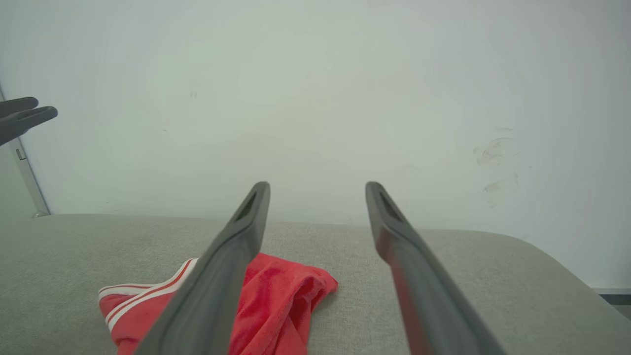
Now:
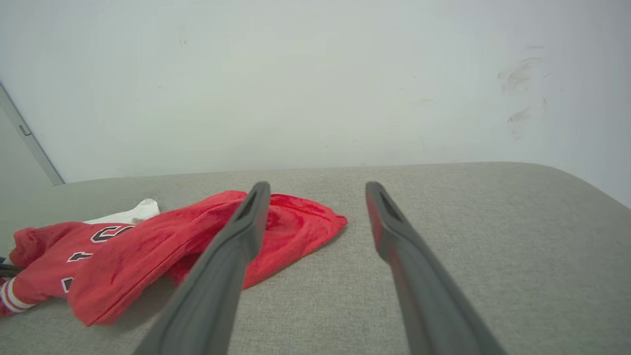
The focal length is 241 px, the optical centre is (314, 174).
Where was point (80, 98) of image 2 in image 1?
[83, 131]
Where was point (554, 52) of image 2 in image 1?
[522, 134]
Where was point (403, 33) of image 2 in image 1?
[390, 108]
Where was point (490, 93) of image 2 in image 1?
[467, 165]
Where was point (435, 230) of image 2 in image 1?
hidden
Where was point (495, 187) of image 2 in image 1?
[467, 259]
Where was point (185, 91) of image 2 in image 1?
[188, 137]
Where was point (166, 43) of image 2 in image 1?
[177, 93]
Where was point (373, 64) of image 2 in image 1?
[363, 132]
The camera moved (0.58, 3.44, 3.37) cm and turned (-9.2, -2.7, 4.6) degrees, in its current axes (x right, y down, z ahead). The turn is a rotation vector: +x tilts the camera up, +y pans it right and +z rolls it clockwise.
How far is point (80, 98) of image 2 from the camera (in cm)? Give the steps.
Same point in image 1: (83, 131)
Lens distortion: too large to triangulate
Estimated depth ≈ 65.1 cm
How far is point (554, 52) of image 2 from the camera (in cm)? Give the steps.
Same point in image 1: (522, 134)
Lens distortion: too large to triangulate
Estimated depth ≈ 46.7 cm
